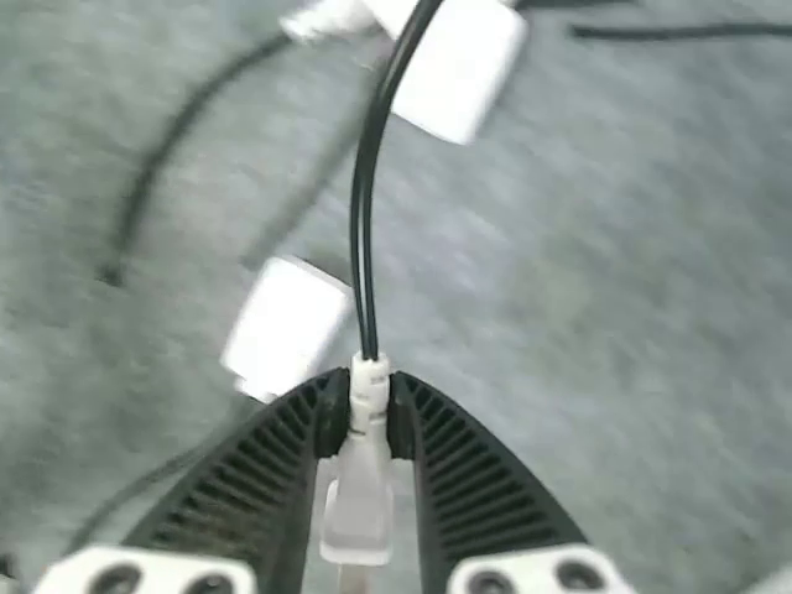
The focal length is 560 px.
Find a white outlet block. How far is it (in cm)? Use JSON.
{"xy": [286, 326], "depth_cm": 22.9}
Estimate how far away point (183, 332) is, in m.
0.234
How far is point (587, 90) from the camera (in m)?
0.226
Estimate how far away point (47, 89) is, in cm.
23.1
